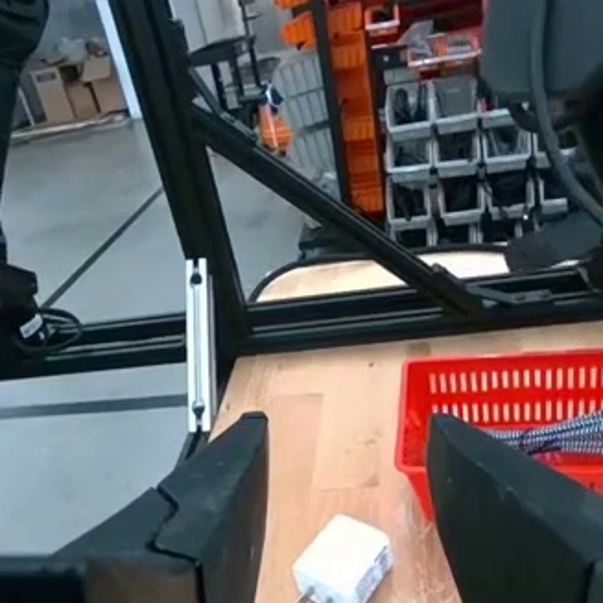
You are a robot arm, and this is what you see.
### Horizontal alignment with the white plug-like block at column 345, row 563 requires moving which way, left or right?
I'd say right.

### Would the white plug-like block at column 345, row 563 remain out ahead of the end effector after it moves 24 centimeters forward?
No.

### up/down in my cam frame to face the white plug-like block at column 345, row 563
Go down to aim at the white plug-like block at column 345, row 563.

